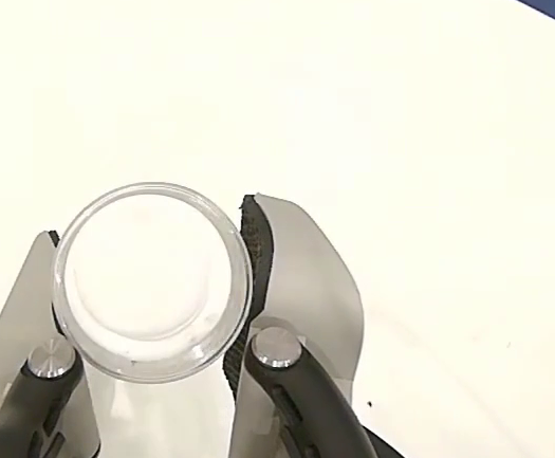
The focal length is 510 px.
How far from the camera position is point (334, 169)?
0.215 m

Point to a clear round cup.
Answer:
[141,299]

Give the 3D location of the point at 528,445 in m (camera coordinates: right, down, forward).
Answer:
(0.097, 0.086, 0.211)

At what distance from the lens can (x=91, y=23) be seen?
212 millimetres

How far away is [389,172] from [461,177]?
30mm

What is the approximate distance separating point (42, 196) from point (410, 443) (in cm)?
17.9

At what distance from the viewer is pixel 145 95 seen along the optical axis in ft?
0.693

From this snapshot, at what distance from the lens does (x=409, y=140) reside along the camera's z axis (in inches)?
8.66

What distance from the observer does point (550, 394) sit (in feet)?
0.700

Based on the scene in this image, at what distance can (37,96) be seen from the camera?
0.677 feet

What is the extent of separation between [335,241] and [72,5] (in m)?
0.154

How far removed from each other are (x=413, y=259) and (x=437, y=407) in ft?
0.193

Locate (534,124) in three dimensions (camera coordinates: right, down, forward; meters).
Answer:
(0.107, -0.044, 0.226)

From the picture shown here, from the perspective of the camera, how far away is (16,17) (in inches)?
8.24

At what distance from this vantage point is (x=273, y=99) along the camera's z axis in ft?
0.710
